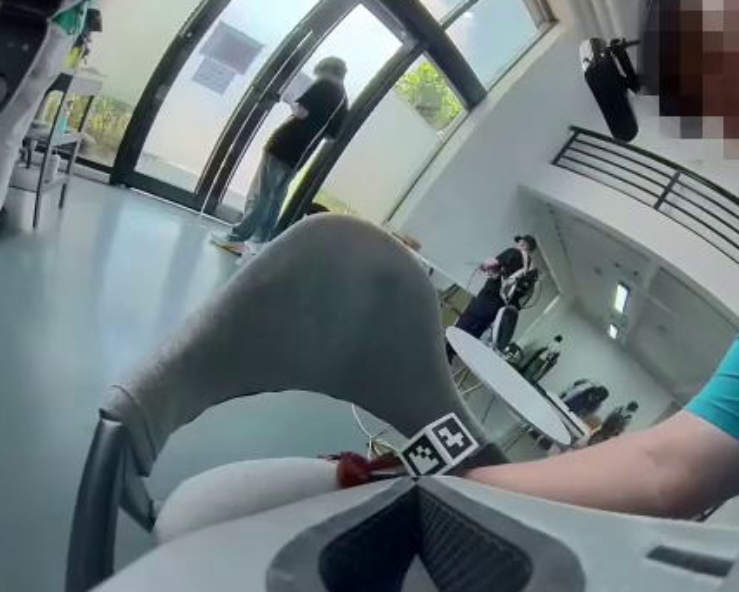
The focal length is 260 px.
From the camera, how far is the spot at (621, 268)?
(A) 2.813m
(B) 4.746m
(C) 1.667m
A
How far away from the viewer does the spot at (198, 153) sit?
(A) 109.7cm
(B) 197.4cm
B
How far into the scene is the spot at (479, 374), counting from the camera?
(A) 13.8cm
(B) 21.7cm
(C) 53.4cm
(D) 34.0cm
C
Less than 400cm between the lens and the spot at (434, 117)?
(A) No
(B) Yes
B
